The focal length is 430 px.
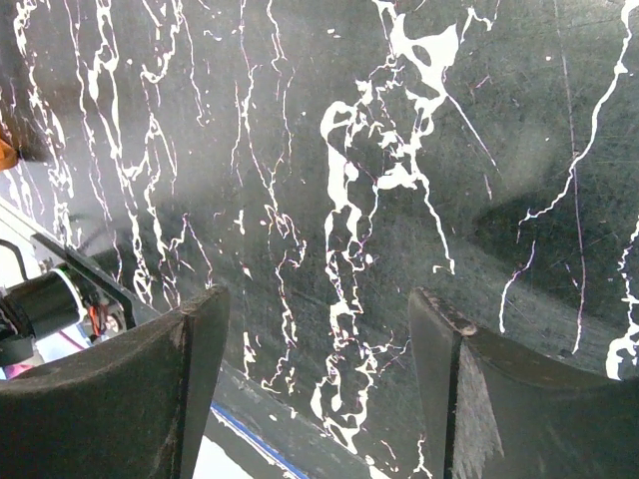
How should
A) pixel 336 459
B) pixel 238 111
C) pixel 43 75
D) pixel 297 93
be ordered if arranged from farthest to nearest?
pixel 43 75
pixel 336 459
pixel 238 111
pixel 297 93

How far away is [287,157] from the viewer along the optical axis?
0.729ft

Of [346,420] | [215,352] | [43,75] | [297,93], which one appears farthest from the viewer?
[43,75]

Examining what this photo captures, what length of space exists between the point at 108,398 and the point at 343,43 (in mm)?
157

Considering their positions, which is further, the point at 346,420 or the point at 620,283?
the point at 346,420

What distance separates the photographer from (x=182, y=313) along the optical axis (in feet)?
0.374

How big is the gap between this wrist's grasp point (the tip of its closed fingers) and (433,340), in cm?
4.8

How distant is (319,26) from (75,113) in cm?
25.5

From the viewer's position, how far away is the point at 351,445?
277 mm

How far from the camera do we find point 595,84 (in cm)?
12.9

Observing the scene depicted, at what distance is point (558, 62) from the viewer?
13.3 centimetres

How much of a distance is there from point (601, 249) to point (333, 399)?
0.183 m

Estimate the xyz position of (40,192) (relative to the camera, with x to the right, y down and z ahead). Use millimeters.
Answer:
(-290, -49, 462)

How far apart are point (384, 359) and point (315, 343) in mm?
50

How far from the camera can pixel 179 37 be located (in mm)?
241

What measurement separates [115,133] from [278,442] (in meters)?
0.265

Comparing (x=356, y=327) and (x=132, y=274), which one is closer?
(x=356, y=327)

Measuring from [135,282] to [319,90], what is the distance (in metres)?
0.279

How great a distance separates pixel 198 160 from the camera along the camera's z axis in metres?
0.270

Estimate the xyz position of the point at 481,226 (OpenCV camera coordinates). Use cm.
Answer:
(6.4, -0.5, 16.8)

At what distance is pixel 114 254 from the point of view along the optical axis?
401 millimetres

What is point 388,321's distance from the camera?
0.714 feet

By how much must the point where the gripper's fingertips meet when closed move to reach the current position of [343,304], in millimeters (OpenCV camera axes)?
(14, 16, 84)

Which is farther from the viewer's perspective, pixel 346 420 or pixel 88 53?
pixel 88 53

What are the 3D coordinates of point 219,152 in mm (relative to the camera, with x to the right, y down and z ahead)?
(-58, -51, 254)

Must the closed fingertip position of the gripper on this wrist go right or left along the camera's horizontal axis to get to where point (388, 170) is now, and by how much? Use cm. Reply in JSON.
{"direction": "right", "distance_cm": 3.1}

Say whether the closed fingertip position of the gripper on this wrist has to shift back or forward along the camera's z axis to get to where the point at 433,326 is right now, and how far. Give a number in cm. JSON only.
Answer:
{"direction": "back", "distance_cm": 3.6}
